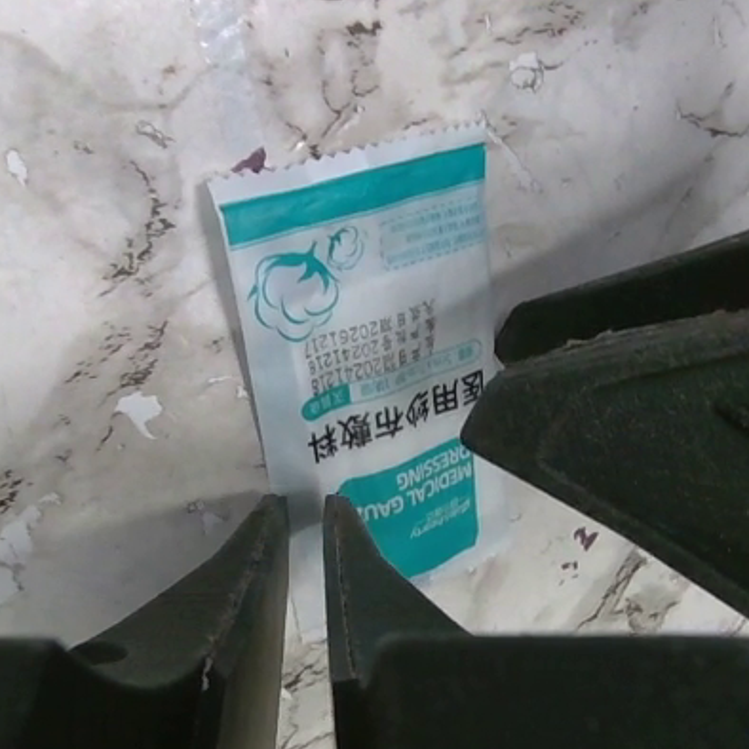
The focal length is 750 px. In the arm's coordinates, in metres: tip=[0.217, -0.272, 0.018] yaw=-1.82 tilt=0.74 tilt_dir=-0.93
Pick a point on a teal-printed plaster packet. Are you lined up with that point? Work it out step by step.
Teal-printed plaster packet: pixel (354, 248)
Going straight down, the gripper lands at: (296, 503)
Error right in the image ≈ 0.014 m
Error up in the image ≈ 0.051 m
Image right, in the arm's axes = (cos(yaw), sin(yaw)) = (cos(-1.82), sin(-1.82)) = (-0.247, -0.969)
Image up, in the arm's axes = (-sin(yaw), cos(yaw)) = (0.969, -0.247)
Move = error right · image right + error up · image up = 0.014 · (-0.247, -0.969) + 0.051 · (0.969, -0.247) = (0.046, -0.026) m
New position = tip + move = (0.217, -0.272) + (0.046, -0.026) = (0.263, -0.298) m
Length of the move = √(0.046² + (-0.026)²) = 0.053 m
Lined up (within 0.02 m)? 0.053 ≥ 0.02, so no
